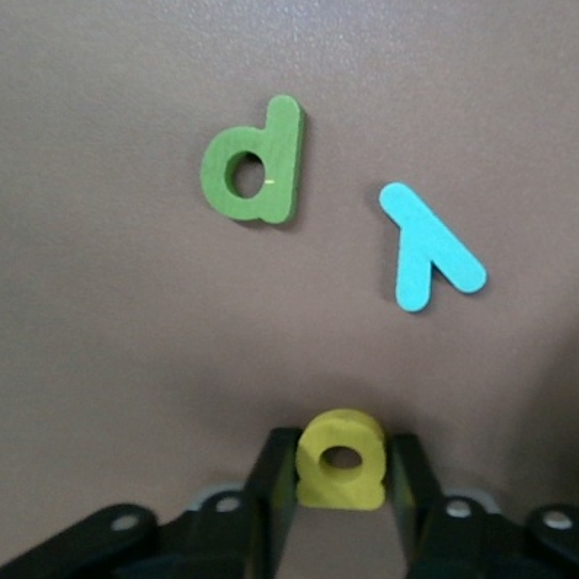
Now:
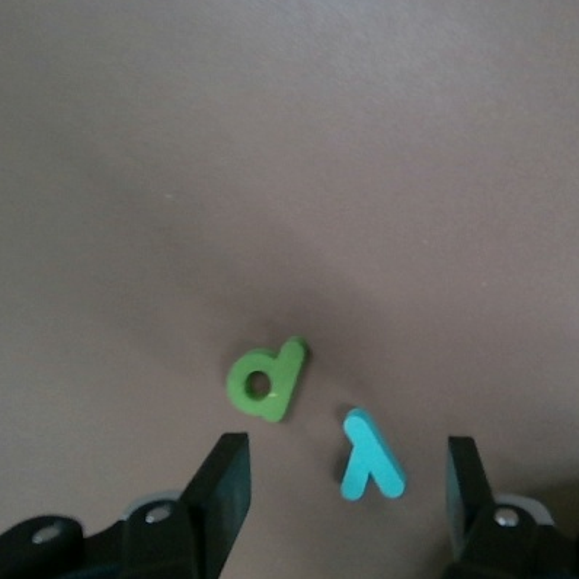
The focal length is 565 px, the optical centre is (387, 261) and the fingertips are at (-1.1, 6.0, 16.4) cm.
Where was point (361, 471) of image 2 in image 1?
[420, 261]
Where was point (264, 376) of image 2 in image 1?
[250, 158]
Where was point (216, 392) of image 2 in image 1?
[190, 199]
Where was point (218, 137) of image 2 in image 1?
out of view
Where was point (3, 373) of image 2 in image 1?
out of view
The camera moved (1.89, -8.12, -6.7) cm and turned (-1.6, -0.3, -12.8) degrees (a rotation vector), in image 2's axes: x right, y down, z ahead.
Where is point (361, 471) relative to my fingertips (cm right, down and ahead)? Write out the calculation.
Match in image 1: (420, 261)
Lens distortion: small
Without the rotation = (420, 261) rotated by (1.6, 0.3, 12.8) degrees = (424, 253)
Shift in y = 253 − 471 = -218 px
Pixels from centre = 253 − 261 = -8 px
Depth = (focal length × move down − pixels from centre × move ahead) ÷ shift = (565 × (-8.12) − (-8) × (-6.7)) ÷ (-218) = (-4587.8 − 53.6) ÷ (-218) = -4641.4 ÷ (-218) = 21.3 cm
Right of the camera = (x − centre x) × depth ÷ focal length = (361 − 387) × 21.3 ÷ 565 = -1.0 cm
Down from the camera = (y − centre y) × depth ÷ focal length = (471 − 261) × 21.3 ÷ 565 = 7.9 cm
From the fingertips = (right, down, depth) − fingertips = (-1.0, 7.9, 21.3) − (-1.1, 6.0, 16.4) = (0.1, 1.9, 4.9) cm
If I closed now, would that point be between the fingertips? no
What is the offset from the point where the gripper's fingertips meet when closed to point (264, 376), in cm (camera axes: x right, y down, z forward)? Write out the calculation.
Match in image 1: (250, 158)
Lens distortion: small
Without the rotation = (250, 158) rotated by (1.6, 0.3, 12.8) degrees = (280, 114)
Shift in y = 114 − 376 = -262 px
Pixels from centre = 114 − 261 = -147 px
Depth = (focal length × move down − pixels from centre × move ahead) ÷ shift = (565 × (-8.12) − (-147) × (-6.7)) ÷ (-262) = (-4587.8 − 984.9) ÷ (-262) = -5572.7 ÷ (-262) = 21.3 cm
Right of the camera = (x − centre x) × depth ÷ focal length = (264 − 387) × 21.3 ÷ 565 = -4.6 cm
Down from the camera = (y − centre y) × depth ÷ focal length = (376 − 261) × 21.3 ÷ 565 = 4.3 cm
From the fingertips = (right, down, depth) − fingertips = (-4.6, 4.3, 21.3) − (-1.1, 6.0, 16.4) = (-3.5, -1.7, 4.9) cm
If I closed now, would that point be between the fingertips? no
